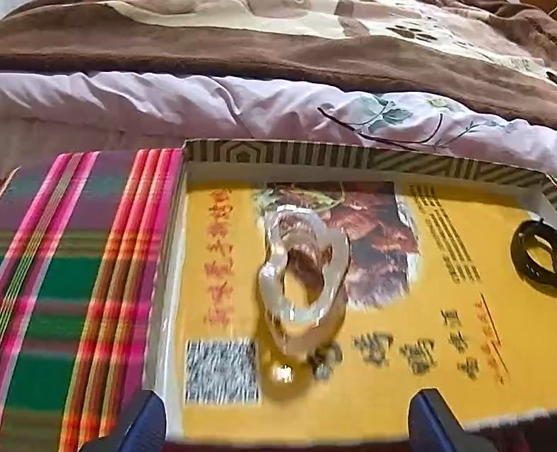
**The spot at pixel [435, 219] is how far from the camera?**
33 centimeters or so.

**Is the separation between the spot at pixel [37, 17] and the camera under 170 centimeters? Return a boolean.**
true

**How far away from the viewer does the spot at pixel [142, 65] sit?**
That's 63 centimeters.

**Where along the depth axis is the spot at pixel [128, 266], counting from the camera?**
I'd say 27 centimeters.

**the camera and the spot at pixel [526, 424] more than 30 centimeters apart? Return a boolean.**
false

